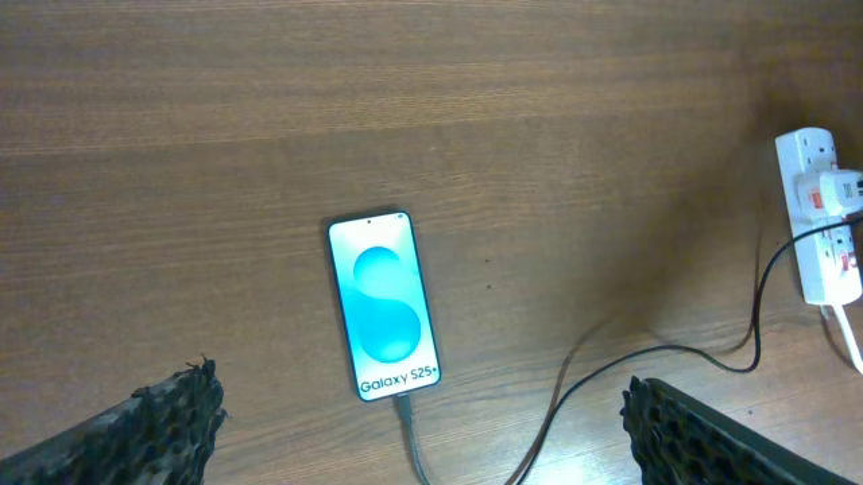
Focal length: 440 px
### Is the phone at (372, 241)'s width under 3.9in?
yes

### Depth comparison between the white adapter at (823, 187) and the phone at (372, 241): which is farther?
white adapter

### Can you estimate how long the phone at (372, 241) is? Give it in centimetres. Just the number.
15.7

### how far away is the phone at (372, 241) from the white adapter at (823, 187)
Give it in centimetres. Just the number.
48.7

